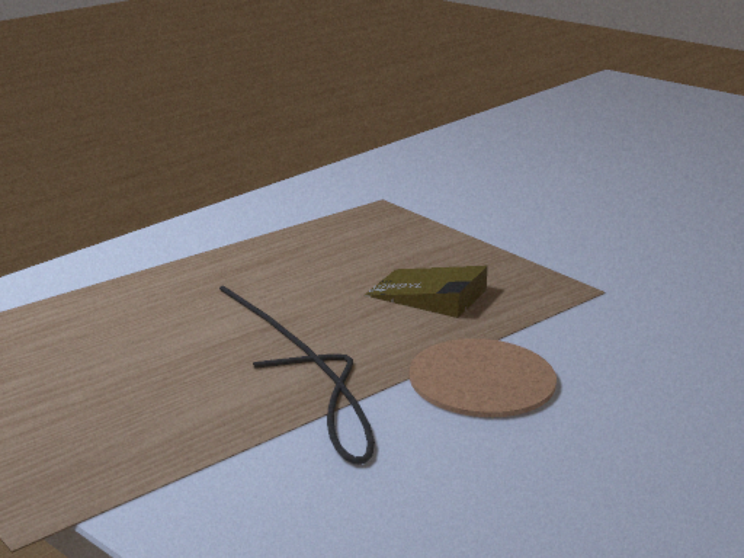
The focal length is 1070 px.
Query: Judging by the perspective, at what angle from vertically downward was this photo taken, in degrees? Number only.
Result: 65
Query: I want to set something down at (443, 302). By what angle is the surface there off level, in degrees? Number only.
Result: 90
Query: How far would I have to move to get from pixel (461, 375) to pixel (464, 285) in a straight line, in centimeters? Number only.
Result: 11.0
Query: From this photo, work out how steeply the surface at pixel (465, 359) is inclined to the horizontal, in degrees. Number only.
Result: 0
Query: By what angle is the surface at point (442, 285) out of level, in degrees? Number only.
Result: 15
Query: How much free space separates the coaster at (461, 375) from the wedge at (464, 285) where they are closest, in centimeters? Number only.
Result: 4.1
